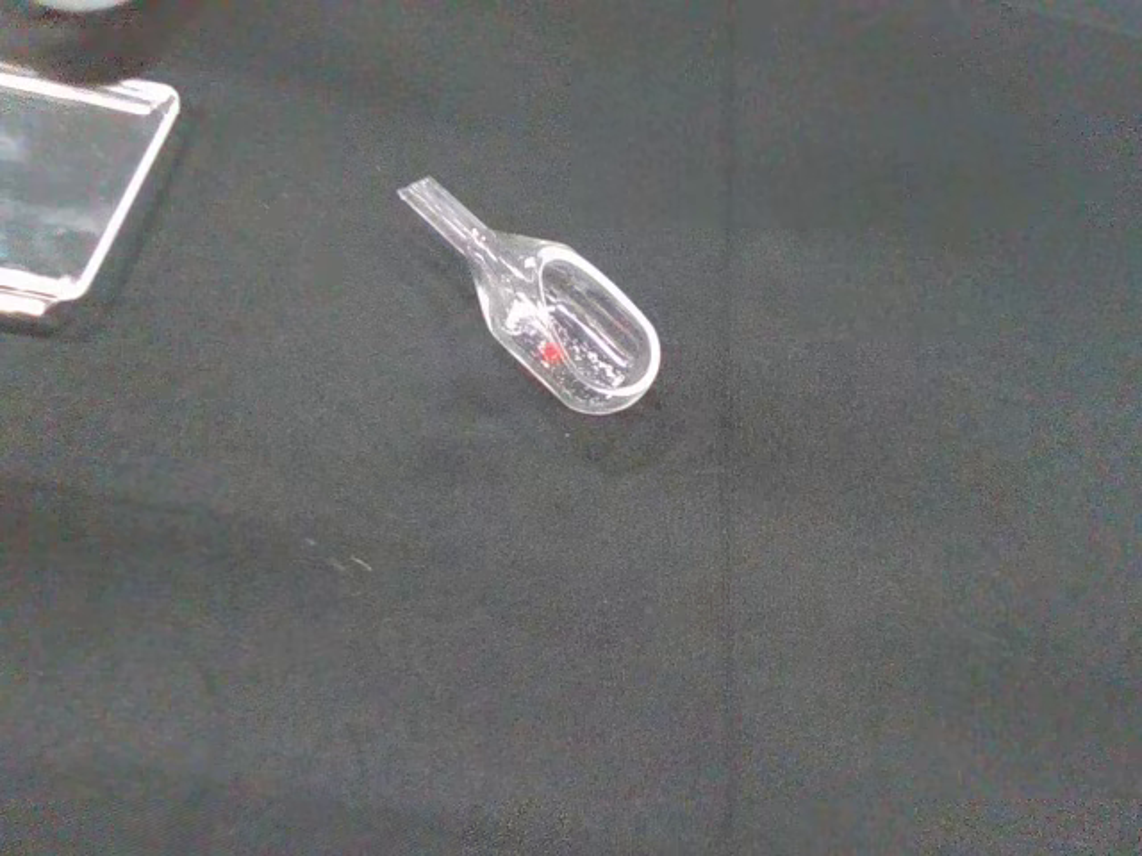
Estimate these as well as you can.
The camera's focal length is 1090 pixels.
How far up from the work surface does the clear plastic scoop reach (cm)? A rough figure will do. 3 centimetres
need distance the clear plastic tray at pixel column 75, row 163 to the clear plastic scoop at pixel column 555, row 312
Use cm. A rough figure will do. 16 centimetres
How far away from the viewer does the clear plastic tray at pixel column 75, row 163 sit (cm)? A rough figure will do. 34 centimetres
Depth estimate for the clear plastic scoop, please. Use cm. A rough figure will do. 33 centimetres
